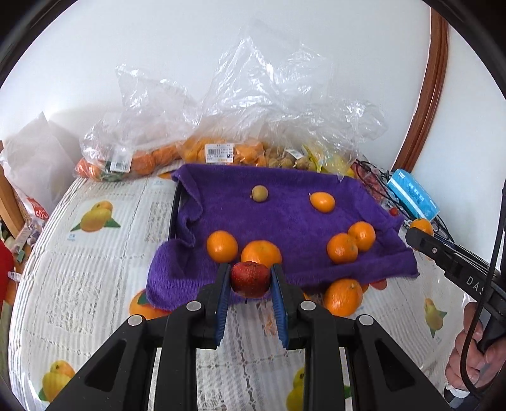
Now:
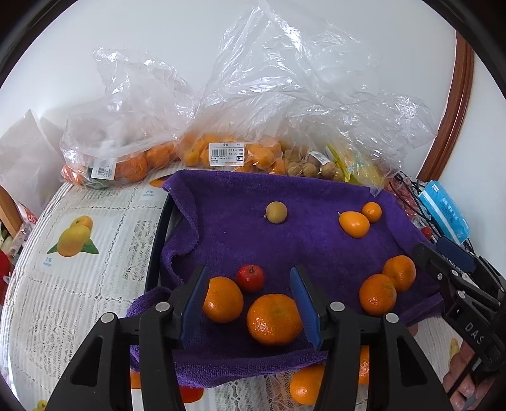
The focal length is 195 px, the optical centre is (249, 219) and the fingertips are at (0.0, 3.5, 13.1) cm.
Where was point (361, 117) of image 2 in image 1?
[324, 119]
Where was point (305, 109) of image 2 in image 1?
[280, 116]
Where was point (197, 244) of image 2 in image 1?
[201, 215]
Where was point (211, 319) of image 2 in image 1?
[214, 260]
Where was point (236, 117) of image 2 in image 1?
[227, 123]
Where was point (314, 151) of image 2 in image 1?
[290, 149]
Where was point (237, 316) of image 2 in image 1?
[233, 257]
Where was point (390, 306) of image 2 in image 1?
[352, 257]
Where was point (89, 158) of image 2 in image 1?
[108, 154]
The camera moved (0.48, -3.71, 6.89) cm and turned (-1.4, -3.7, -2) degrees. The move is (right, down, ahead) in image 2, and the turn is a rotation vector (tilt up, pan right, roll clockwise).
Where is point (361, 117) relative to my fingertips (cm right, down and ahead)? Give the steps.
Same point in image 1: (324, 119)
Lens distortion: too large to triangulate
Estimated depth ≈ 18.8 cm
Right of the camera ≈ 13.9 cm
Down from the camera ≈ -12.6 cm
From the fingertips = (right, down, depth) - fingertips = (13.9, -12.6, 18.8) - (0.0, 3.5, 13.1) = (13.9, -16.1, 5.7) cm
Is that point where the fingertips would close? no
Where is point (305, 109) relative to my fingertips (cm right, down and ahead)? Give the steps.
Same point in image 1: (280, 116)
Lens distortion: too large to triangulate
Estimated depth ≈ 22.3 cm
Right of the camera ≈ 7.5 cm
Down from the camera ≈ -14.6 cm
From the fingertips = (right, down, depth) - fingertips = (7.5, -14.6, 22.3) - (0.0, 3.5, 13.1) = (7.5, -18.1, 9.2) cm
Is that point where the fingertips would close? no
